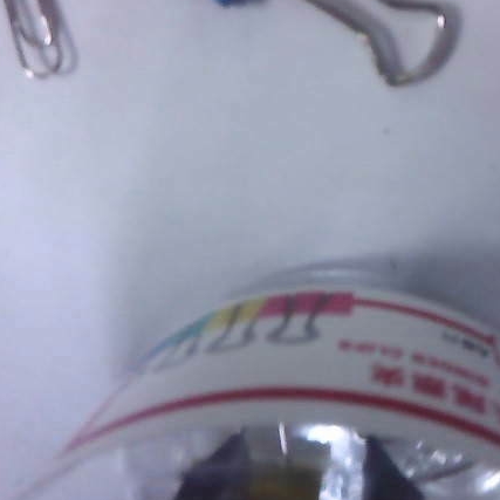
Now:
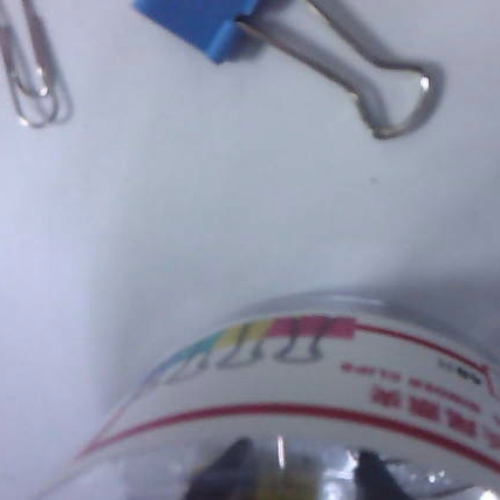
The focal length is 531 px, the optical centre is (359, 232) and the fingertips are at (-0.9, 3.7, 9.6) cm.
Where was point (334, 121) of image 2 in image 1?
[345, 68]
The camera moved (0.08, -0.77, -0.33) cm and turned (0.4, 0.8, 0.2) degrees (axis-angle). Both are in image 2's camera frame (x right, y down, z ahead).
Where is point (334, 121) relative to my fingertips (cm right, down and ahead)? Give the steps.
Match in image 1: (345, 68)
Lens distortion: small
With the camera's turn undone = (345, 68) rotated by (-0.4, -0.8, -0.2) degrees = (337, 72)
Parallax in y = 72 − 121 = -49 px
Pixels from centre = 72 − 232 = -160 px
Depth = (focal length × move down − pixels from centre × move ahead) ÷ parallax = (531 × (-0.77) − (-160) × (-0.33)) ÷ (-49) = (-408.87 − 52.8) ÷ (-49) = -461.67 ÷ (-49) = 9.4 cm
Right of the camera = (x − centre x) × depth ÷ focal length = (334 − 359) × 9.4 ÷ 531 = -0.4 cm
Down from the camera = (y − centre y) × depth ÷ focal length = (121 − 232) × 9.4 ÷ 531 = -2.0 cm
From the fingertips = (right, down, depth) − fingertips = (-0.4, -2.0, 9.4) − (-0.9, 3.7, 9.6) = (0.5, -5.7, -0.2) cm
Is that point where the fingertips would close? no
